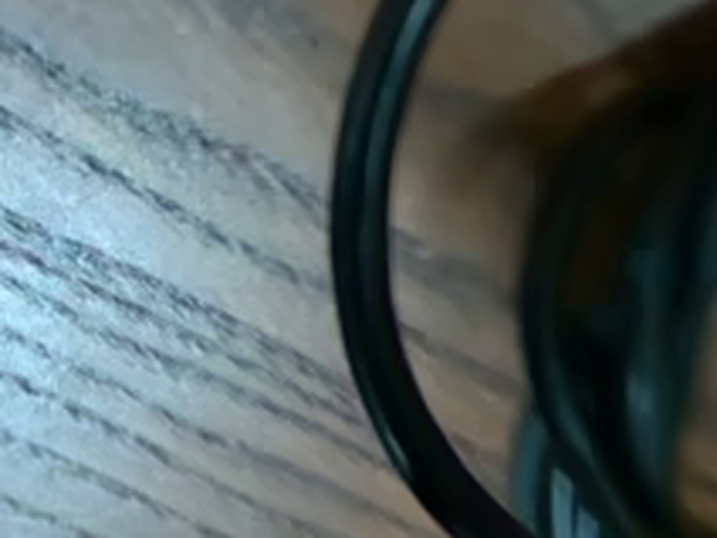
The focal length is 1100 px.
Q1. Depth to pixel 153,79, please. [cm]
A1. around 11.2 cm

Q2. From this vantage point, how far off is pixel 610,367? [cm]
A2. around 11.6 cm

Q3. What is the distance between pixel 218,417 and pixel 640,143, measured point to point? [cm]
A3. around 5.8 cm

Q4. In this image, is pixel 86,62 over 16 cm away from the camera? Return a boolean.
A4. false

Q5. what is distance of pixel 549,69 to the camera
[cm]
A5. around 11.1 cm

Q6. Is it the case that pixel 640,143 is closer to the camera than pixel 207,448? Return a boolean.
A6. true

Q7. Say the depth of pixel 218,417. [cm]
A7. around 13.1 cm

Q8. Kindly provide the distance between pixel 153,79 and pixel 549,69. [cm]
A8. around 3.9 cm

